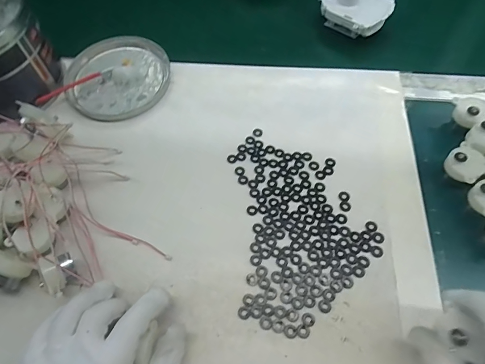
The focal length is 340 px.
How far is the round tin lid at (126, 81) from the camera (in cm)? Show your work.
Endpoints: (64, 76), (170, 76)
True size ≈ 13.4 cm
Size in pixels = 170 − 64 = 106 px
Depth = focal length × true size ÷ size in pixels = 340 × 13.4 ÷ 106 = 43.0 cm
